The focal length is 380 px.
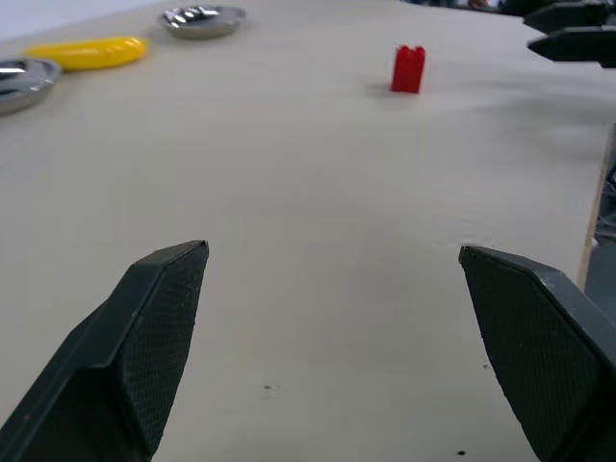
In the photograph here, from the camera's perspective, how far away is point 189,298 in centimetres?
8.7

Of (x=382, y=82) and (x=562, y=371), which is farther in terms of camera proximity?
(x=382, y=82)

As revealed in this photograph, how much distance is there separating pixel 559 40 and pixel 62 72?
0.599 m

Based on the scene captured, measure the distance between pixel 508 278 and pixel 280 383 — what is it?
111mm

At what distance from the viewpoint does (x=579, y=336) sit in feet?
0.199

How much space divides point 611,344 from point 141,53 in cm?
60.2

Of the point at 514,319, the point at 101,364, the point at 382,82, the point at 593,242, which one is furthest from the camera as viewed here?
the point at 382,82

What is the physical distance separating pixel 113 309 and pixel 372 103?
1.301ft

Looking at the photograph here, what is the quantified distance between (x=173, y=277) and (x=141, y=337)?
0.016 m

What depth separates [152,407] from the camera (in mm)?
67

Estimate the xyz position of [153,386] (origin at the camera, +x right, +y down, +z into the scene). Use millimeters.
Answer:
(-28, 28, 67)

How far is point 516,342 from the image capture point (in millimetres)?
76

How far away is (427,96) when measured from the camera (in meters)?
0.425

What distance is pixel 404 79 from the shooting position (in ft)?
1.405

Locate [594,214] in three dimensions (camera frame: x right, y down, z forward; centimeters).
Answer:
(20.3, -1.3, 26.5)

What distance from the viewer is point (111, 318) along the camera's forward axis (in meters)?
0.063

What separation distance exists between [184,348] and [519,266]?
2.91 inches

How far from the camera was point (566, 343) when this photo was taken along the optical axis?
2.48 inches

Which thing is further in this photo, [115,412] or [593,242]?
[593,242]

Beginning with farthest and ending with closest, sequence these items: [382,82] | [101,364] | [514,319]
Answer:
[382,82], [514,319], [101,364]

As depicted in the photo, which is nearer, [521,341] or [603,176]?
[521,341]

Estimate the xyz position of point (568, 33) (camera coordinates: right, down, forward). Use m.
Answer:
(0.253, -0.194, 0.363)

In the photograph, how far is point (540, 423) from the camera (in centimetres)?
6.8
